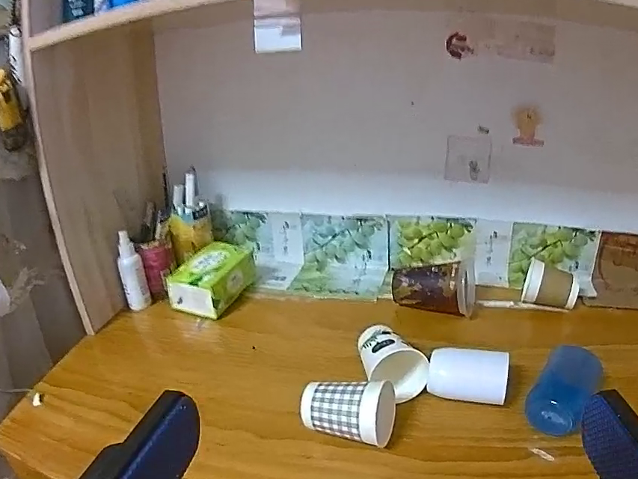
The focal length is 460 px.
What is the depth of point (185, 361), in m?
0.564
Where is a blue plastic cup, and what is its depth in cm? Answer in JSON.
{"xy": [565, 388], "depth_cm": 44.5}
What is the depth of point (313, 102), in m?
0.693
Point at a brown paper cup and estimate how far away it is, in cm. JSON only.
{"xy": [550, 284], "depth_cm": 65.6}
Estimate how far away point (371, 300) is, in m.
0.708
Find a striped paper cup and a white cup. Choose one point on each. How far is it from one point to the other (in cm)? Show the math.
Striped paper cup: at (345, 411), depth ≈ 42.6 cm
White cup: at (469, 374), depth ≈ 48.2 cm
Offset across the image ≈ 13.1 cm
Depth offset = 48.2 - 42.6 = 5.6 cm
Straight-line distance = sqrt(offset across the image^2 + depth offset^2) = sqrt(13.1^2 + 5.6^2) = 14.2 cm
